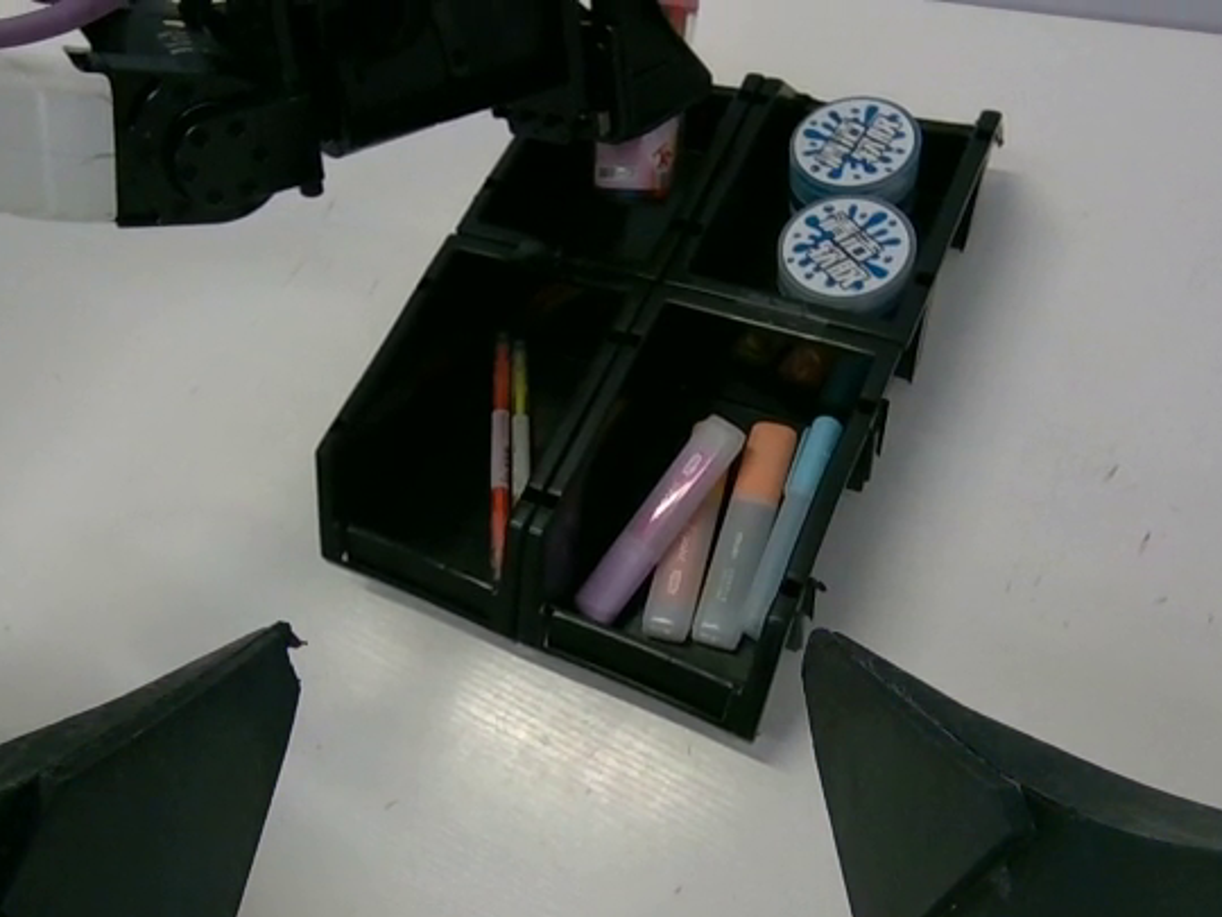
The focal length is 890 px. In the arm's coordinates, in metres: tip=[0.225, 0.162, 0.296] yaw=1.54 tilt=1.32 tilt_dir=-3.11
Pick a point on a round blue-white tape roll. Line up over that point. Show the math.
Round blue-white tape roll: pixel (849, 247)
Spot straight below the gripper: (721, 842)
Offset right in the picture ≈ 0.084 m
Offset up in the picture ≈ 0.257 m
Picture right, in the arm's axes = (cos(yaw), sin(yaw)) = (cos(1.54), sin(1.54)) = (0.031, 1.000)
Picture up, in the arm's axes = (-sin(yaw), cos(yaw)) = (-1.000, 0.031)
Move = offset right × picture right + offset up × picture up = 0.084 × (0.031, 1.000) + 0.257 × (-1.000, 0.031) = (-0.254, 0.092) m
Target = tip + move = (0.225, 0.162) + (-0.254, 0.092) = (-0.029, 0.254) m
Distance to move = √((-0.254)² + 0.092²) = 0.270 m
Lined up already (within 0.02 m)? 0.270 ≥ 0.02, so no
